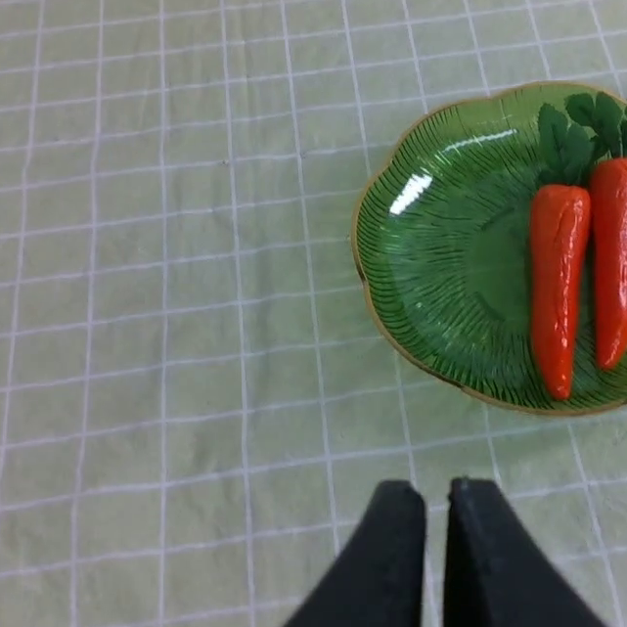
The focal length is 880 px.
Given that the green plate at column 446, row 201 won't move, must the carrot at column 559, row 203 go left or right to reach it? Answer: Left
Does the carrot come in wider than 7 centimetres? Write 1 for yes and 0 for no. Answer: 0
